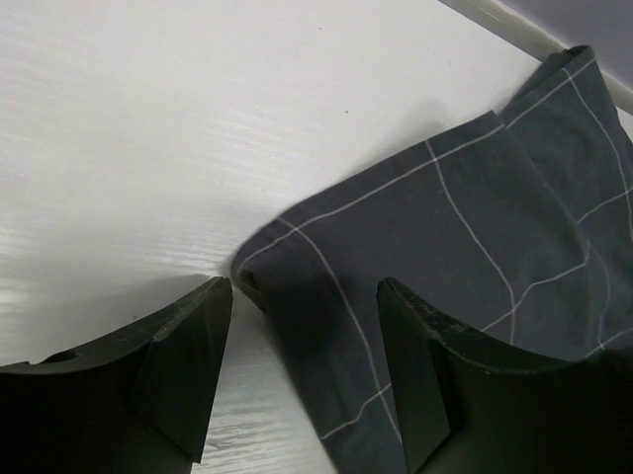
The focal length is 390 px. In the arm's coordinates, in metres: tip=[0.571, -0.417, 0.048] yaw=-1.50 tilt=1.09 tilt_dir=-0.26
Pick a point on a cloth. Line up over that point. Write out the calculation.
Cloth: at (499, 217)
Spot straight below the gripper: (290, 284)
Offset right in the picture ≈ 0.127 m
Offset up in the picture ≈ 0.036 m
Picture right, in the arm's axes = (cos(yaw), sin(yaw)) = (cos(-1.50), sin(-1.50)) = (0.071, -0.997)
Picture up, in the arm's axes = (-sin(yaw), cos(yaw)) = (0.997, 0.071)
Move = offset right × picture right + offset up × picture up = 0.127 × (0.071, -0.997) + 0.036 × (0.997, 0.071) = (0.045, -0.124) m
Goal = tip + move = (0.571, -0.417) + (0.045, -0.124) = (0.616, -0.541) m
Distance to move = √(0.045² + (-0.124)²) = 0.132 m
Lined up to begin with (within 0.02 m)? 0.132 ≥ 0.02, so no
